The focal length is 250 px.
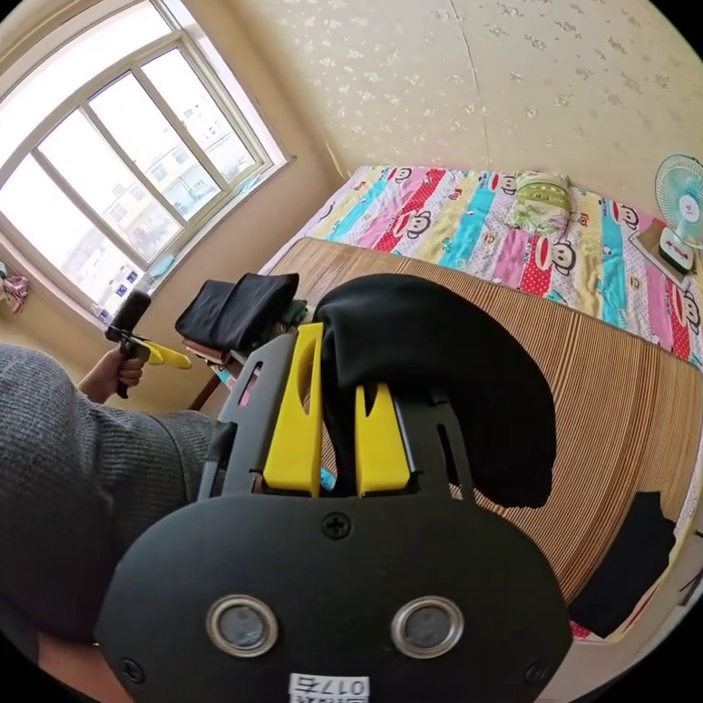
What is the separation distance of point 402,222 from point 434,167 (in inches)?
34.09

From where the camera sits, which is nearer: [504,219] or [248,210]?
[504,219]

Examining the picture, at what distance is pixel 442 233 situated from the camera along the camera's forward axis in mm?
1513

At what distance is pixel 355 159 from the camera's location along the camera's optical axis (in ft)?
7.579

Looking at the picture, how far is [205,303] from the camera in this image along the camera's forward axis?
1553 mm

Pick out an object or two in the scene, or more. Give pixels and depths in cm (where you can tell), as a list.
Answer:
- brown striped mat [616,375]
- window [110,158]
- colourful cartoon sheet [463,220]: 150.3 cm
- small fan [688,208]
- black long pants [444,375]

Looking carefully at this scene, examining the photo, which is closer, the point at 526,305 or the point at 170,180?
the point at 526,305

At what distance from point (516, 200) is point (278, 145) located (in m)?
2.322

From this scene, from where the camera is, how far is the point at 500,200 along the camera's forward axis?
4.763 feet

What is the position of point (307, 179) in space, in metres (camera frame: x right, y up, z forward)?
(-0.479, 1.964, 2.483)

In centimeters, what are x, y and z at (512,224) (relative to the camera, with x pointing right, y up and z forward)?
(106.4, 78.9, 134.4)

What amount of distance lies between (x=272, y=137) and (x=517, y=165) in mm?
2323

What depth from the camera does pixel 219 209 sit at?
6.916 feet

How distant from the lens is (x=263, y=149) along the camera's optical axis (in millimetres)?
2161

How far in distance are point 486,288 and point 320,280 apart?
1047 millimetres

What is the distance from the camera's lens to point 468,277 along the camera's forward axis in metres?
1.315

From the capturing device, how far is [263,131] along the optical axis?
1.934 m

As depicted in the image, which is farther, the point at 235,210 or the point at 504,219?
the point at 235,210
